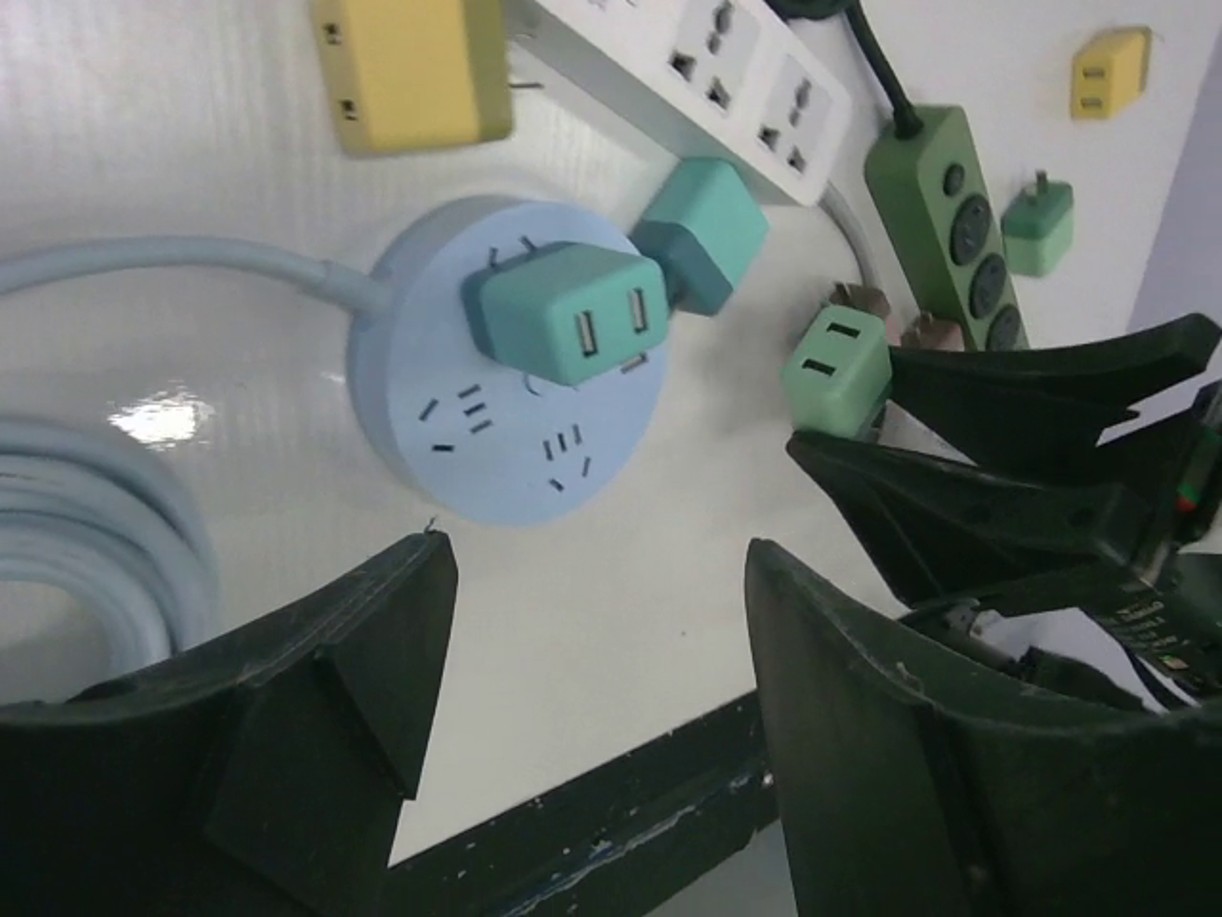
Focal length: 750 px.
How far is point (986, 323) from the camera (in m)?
0.432
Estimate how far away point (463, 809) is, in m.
0.326
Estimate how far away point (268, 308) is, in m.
0.212
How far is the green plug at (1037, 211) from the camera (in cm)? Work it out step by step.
True size ≈ 6.3 cm
Edge pixels: (1037, 172), (1037, 276)
Size in the image = 276 − 172 = 104 px
Distance from the camera = focal length × true size ÷ size in the image = 750 × 6.3 ÷ 104 = 45.4 cm
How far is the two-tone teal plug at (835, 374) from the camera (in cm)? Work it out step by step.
True size ≈ 4.7 cm
Edge pixels: (828, 432), (845, 306)
Size in the image = √((845 − 828)² + (432 − 306)²) = 127 px
Distance from the camera = focal length × true size ÷ size in the image = 750 × 4.7 ÷ 127 = 27.8 cm
